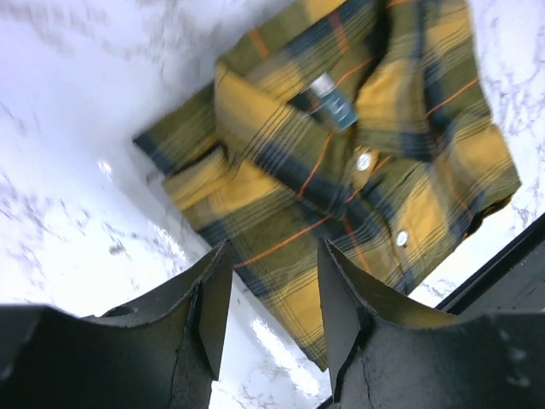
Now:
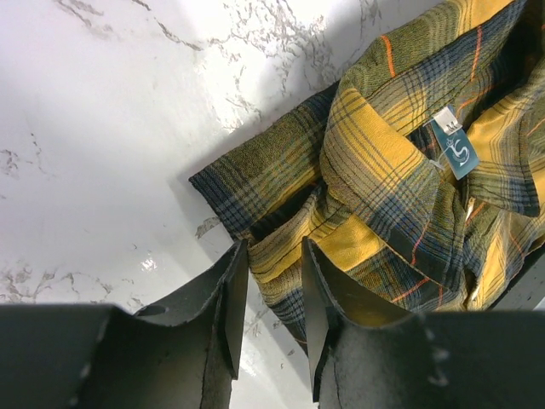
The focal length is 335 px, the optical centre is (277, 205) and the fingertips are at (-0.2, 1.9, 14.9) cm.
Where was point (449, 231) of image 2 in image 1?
[337, 173]
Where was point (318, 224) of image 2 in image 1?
[227, 170]
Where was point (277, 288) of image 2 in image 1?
[193, 215]
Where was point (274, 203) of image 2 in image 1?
[194, 154]
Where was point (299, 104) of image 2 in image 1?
[204, 84]
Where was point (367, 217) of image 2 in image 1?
[253, 159]
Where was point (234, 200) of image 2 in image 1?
[159, 151]
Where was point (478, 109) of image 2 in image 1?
[365, 77]
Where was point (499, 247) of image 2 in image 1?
[433, 202]
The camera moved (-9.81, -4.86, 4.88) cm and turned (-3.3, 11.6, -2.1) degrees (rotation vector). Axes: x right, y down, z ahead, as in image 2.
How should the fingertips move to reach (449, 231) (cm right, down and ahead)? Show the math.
Same point in image 1: (337, 173)
Lens distortion: small
With the camera's turn undone = (337, 173) rotated by (3.3, -11.6, 2.1) degrees = (270, 155)
Parallax in x = 270 - 449 = -179 px
Pixels from centre = 270 - 277 = -7 px
Depth = (focal length * move right - pixels from centre * move ahead) / parallax = (335 * (-9.81) - (-7) * 4.88) / (-179) = (-3286.35 - (-34.16)) / (-179) = -3252.19 / (-179) = 18.2 cm
Right of the camera = (x - centre x) * depth / focal length = (449 - 277) * 18.2 / 335 = 9.3 cm
Down from the camera = (y - centre y) * depth / focal length = (231 - 205) * 18.2 / 335 = 1.4 cm
From the fingertips = (right, down, depth) - fingertips = (9.3, 1.4, 18.2) - (-0.2, 1.9, 14.9) = (9.5, -0.5, 3.3) cm
Would closing now pinch that exact spot? no
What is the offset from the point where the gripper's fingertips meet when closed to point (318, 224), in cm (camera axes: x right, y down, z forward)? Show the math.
Same point in image 1: (227, 170)
Lens distortion: small
With the camera's turn undone = (227, 170) rotated by (3.3, -11.6, 2.1) degrees = (156, 145)
Parallax in x = 156 - 318 = -162 px
Pixels from centre = 156 - 277 = -121 px
Depth = (focal length * move right - pixels from centre * move ahead) / parallax = (335 * (-9.81) - (-121) * 4.88) / (-162) = (-3286.35 - (-590.48)) / (-162) = -2695.87 / (-162) = 16.6 cm
Right of the camera = (x - centre x) * depth / focal length = (318 - 277) * 16.6 / 335 = 2.0 cm
Down from the camera = (y - centre y) * depth / focal length = (224 - 205) * 16.6 / 335 = 0.9 cm
From the fingertips = (right, down, depth) - fingertips = (2.0, 0.9, 16.6) - (-0.2, 1.9, 14.9) = (2.2, -1.0, 1.7) cm
Would closing now pinch that exact spot? no
